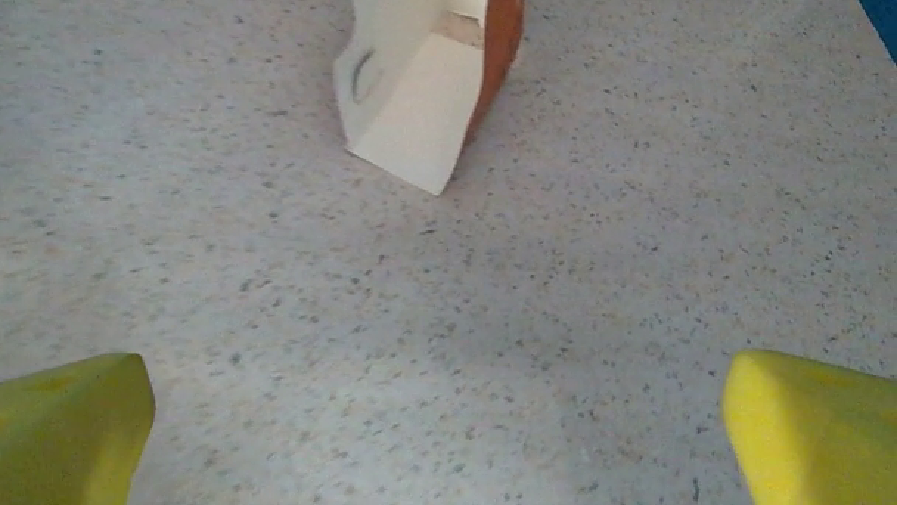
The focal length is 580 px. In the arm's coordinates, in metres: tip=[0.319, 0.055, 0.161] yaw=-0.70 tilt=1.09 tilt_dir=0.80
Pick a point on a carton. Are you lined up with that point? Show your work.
Carton: at (428, 15)
Going straight down, the gripper lands at: (386, 495)
Gap right in the image ≈ 0.014 m
Gap up in the image ≈ 0.243 m
Image right, in the arm's axes = (cos(yaw), sin(yaw)) = (cos(-0.70), sin(-0.70)) = (0.765, -0.644)
Image up, in the arm's axes = (-sin(yaw), cos(yaw)) = (0.644, 0.765)
Move = gap right × image right + gap up × image up = 0.014 × (0.765, -0.644) + 0.243 × (0.644, 0.765) = (0.167, 0.177) m
New position = tip + move = (0.319, 0.055) + (0.167, 0.177) = (0.486, 0.232) m
Distance to move = √(0.167² + 0.177²) = 0.243 m
Lined up (within 0.02 m)? 0.243 ≥ 0.02, so no
